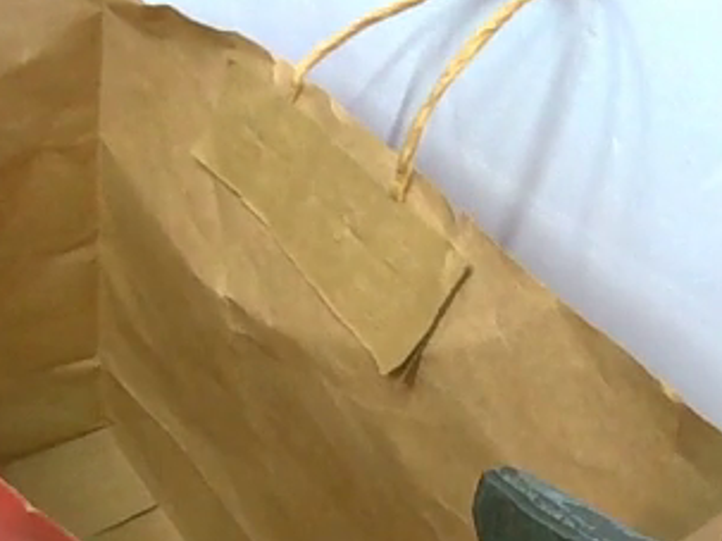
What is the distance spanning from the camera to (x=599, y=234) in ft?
1.06

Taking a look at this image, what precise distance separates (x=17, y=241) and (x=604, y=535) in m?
0.35

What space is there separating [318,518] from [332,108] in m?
0.15

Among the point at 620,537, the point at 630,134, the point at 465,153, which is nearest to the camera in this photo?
the point at 620,537

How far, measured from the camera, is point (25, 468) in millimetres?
468

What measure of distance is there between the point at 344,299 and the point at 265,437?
0.09 meters

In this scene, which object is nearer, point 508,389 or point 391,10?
point 508,389

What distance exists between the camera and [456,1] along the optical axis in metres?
0.35

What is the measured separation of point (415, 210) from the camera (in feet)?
0.91

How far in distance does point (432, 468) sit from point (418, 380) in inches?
1.06

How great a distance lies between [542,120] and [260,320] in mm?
117

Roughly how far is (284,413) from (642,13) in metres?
0.17

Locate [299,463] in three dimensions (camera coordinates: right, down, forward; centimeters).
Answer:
(-2.3, 7.1, 34.1)

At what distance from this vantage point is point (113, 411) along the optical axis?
483mm

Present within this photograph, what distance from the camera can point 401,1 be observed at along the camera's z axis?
351 mm

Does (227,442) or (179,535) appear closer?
(227,442)

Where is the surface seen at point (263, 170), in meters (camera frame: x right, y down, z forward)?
(-0.035, -0.034, 0.331)

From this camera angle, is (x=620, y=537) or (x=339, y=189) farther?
(x=339, y=189)

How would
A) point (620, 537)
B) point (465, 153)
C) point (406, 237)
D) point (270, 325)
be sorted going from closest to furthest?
1. point (620, 537)
2. point (406, 237)
3. point (270, 325)
4. point (465, 153)

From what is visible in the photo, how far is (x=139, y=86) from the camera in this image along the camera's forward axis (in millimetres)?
382

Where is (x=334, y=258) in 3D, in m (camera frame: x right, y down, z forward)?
(-0.009, -0.003, 0.301)

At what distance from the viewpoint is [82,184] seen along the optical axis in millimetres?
412

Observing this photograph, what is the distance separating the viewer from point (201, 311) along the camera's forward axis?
14.58 inches
